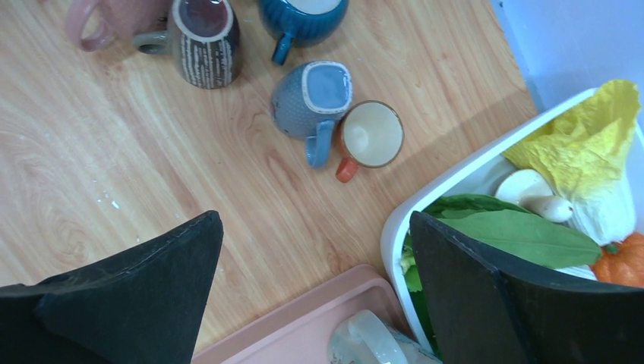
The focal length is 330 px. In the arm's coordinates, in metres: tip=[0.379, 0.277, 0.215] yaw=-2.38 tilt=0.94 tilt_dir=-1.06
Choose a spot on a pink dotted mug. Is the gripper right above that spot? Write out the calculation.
Pink dotted mug: at (131, 17)
Going straight down, the gripper lands at: (254, 202)
Gap right in the image ≈ -0.102 m
Gap up in the image ≈ 0.151 m
Image right, in the arm's axes = (cos(yaw), sin(yaw)) = (cos(-2.38), sin(-2.38)) = (-0.724, -0.690)
Image up, in the arm's axes = (-sin(yaw), cos(yaw)) = (0.690, -0.724)
Move = gap right · image right + gap up · image up = -0.102 · (-0.724, -0.690) + 0.151 · (0.690, -0.724) = (0.178, -0.039) m
New position = tip + move = (0.379, 0.277) + (0.178, -0.039) = (0.557, 0.238) m
Length of the move = √(0.178² + (-0.039)²) = 0.182 m
Lined up (within 0.02 m)? 0.182 ≥ 0.02, so no
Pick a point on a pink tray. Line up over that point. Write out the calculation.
Pink tray: at (285, 337)
Going straight down, the gripper lands at: (254, 202)
Gap right in the image ≈ 0.029 m
Gap up in the image ≈ -0.138 m
Image right, in the arm's axes = (cos(yaw), sin(yaw)) = (cos(-2.38), sin(-2.38)) = (-0.724, -0.690)
Image up, in the arm's axes = (-sin(yaw), cos(yaw)) = (0.690, -0.724)
Move = gap right · image right + gap up · image up = 0.029 · (-0.724, -0.690) + (-0.138) · (0.690, -0.724) = (-0.116, 0.080) m
New position = tip + move = (0.379, 0.277) + (-0.116, 0.080) = (0.263, 0.357) m
Length of the move = √((-0.116)² + 0.080²) = 0.141 m
Lined up already (within 0.02 m)? 0.141 ≥ 0.02, so no
